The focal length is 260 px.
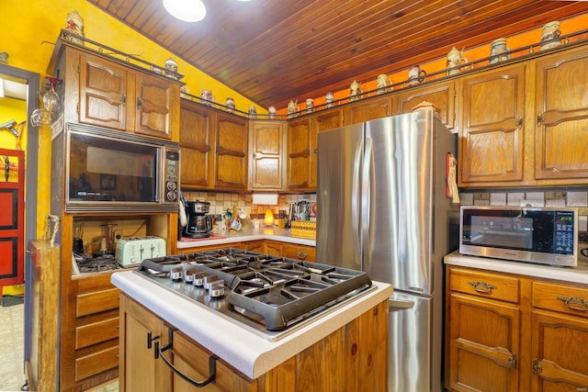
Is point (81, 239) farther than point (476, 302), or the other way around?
point (81, 239)

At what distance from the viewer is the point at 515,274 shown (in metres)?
1.49

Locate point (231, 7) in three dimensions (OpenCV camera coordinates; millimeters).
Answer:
(-492, -1471, 2057)

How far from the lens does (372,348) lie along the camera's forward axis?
863mm

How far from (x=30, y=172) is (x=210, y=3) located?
186cm

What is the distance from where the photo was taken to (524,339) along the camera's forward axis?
1.46 m

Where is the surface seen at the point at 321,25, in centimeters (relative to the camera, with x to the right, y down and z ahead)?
(22, -140, 216)

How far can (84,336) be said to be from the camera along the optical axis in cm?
164

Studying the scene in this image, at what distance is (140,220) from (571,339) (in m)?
2.98

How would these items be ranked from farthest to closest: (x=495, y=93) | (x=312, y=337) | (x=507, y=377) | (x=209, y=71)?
(x=209, y=71), (x=495, y=93), (x=507, y=377), (x=312, y=337)

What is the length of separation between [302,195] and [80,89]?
2.28m

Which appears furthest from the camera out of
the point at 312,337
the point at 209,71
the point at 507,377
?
the point at 209,71

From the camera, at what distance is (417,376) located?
159 centimetres

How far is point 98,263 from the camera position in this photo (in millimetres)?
1846

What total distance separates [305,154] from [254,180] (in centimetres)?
67

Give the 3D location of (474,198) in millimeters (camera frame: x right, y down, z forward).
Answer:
(1505, 23, 2195)

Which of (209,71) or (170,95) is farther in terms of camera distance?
(209,71)

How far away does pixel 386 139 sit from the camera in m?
1.75

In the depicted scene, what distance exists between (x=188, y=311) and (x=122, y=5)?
8.90 ft

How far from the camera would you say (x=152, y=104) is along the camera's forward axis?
6.48 feet

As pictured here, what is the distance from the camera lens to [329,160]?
206 centimetres

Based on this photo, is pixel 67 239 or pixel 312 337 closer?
pixel 312 337

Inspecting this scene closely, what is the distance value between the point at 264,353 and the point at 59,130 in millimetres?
2063
